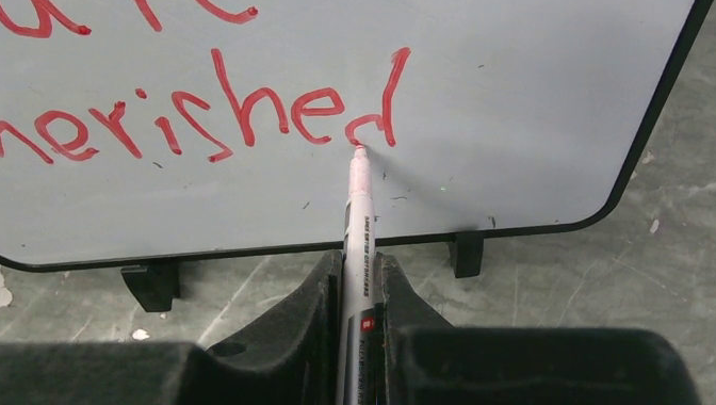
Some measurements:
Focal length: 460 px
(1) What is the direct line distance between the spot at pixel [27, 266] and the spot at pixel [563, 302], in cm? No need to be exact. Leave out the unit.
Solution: 28
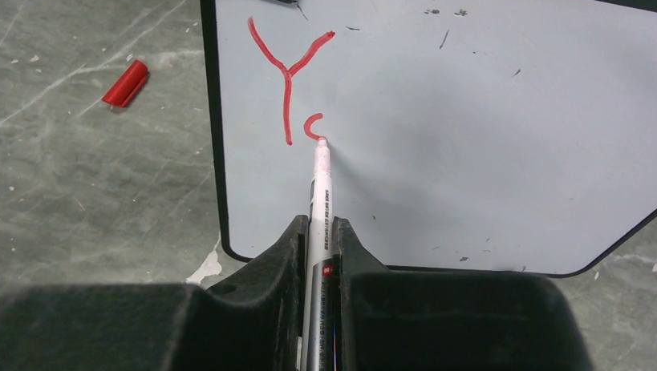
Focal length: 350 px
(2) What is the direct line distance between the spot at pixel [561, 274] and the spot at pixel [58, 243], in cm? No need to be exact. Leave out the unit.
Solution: 40
